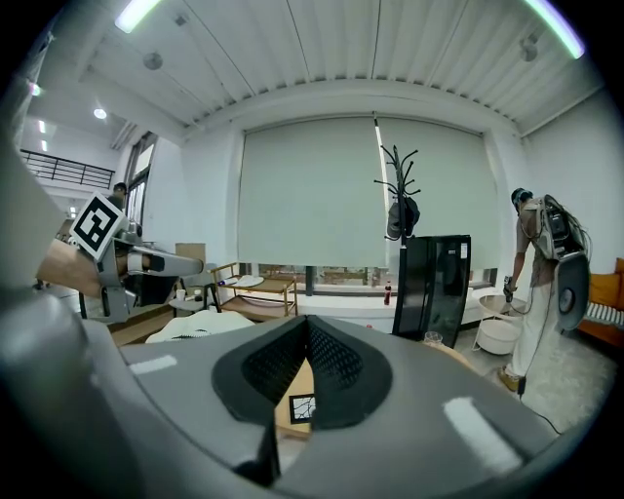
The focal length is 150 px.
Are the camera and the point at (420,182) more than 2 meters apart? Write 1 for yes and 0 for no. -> 0
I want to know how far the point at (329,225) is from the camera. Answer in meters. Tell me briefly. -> 1.46 meters, roughly.
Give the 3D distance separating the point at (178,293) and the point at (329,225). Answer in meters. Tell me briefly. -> I'd say 1.61 meters.
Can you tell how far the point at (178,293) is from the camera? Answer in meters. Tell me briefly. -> The camera is 1.07 meters from the point at (178,293).
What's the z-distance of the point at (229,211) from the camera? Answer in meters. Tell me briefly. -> Maybe 1.53 meters.
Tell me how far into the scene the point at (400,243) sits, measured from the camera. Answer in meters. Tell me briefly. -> I'd estimate 1.33 meters.
